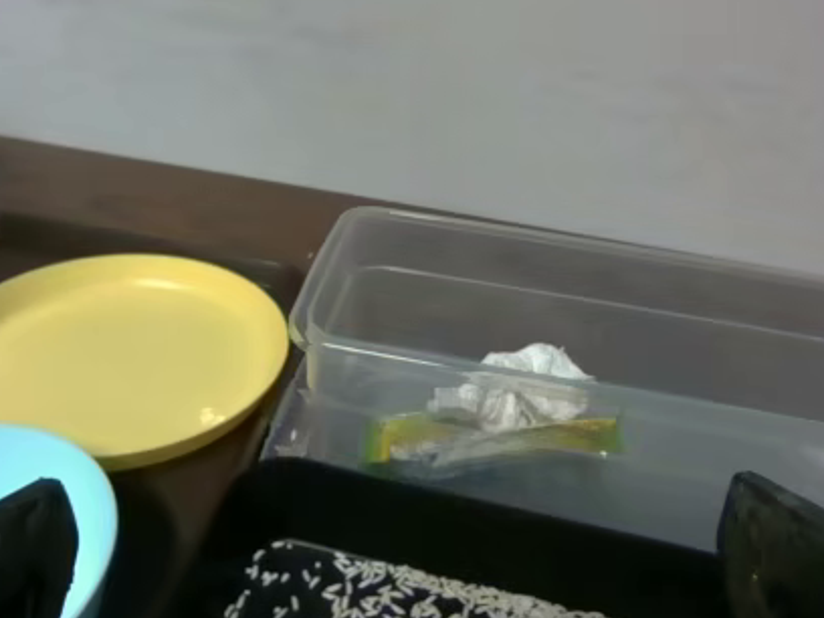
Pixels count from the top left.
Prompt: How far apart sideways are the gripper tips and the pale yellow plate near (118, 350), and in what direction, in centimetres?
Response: Left 15.5 centimetres.

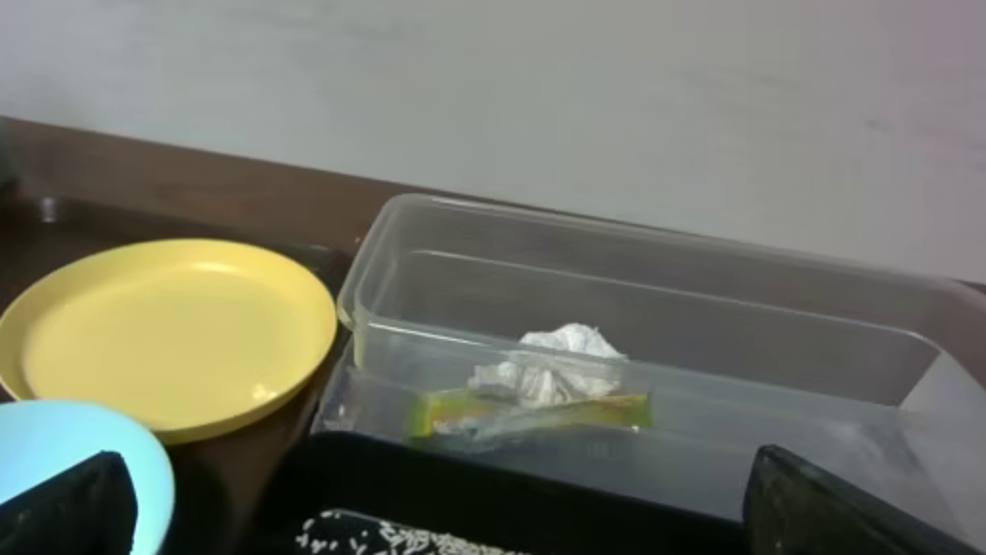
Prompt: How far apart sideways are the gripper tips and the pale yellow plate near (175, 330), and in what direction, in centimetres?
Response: Left 15.5 centimetres.

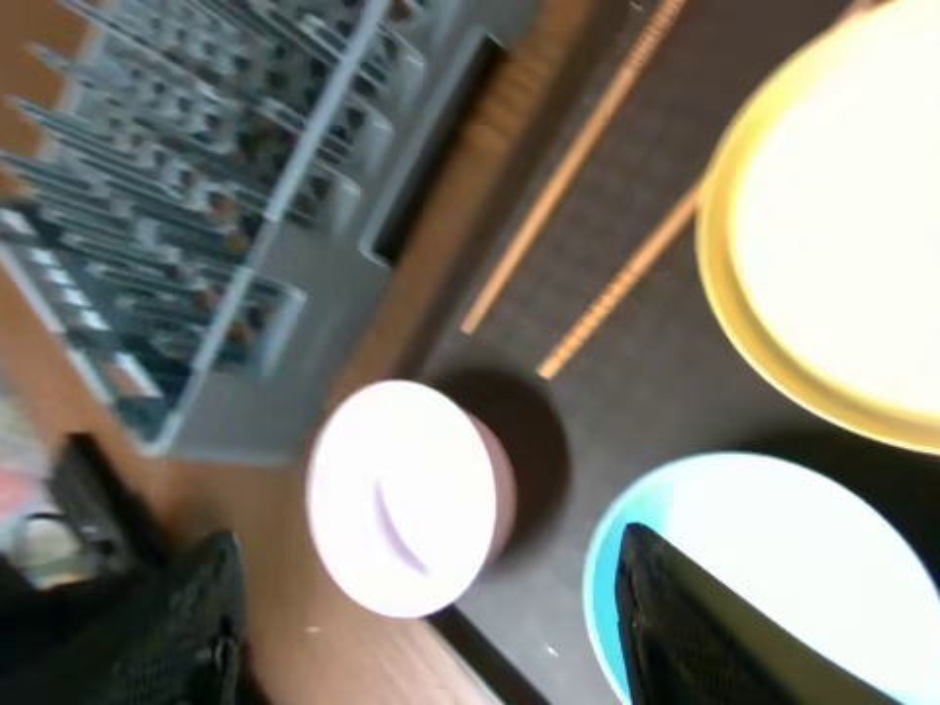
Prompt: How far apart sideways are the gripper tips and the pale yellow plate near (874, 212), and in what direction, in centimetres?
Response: Right 19.0 centimetres.

